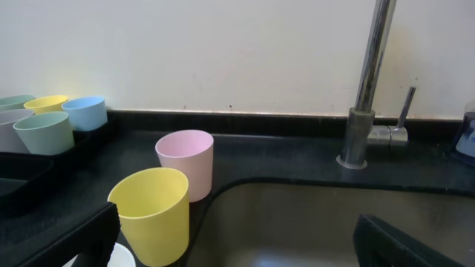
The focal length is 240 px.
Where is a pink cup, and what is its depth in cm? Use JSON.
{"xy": [185, 163], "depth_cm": 30.0}
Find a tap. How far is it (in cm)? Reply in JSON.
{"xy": [368, 88], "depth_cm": 36.3}
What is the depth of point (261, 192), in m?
0.398
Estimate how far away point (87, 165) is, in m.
0.435
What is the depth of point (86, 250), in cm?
7.6
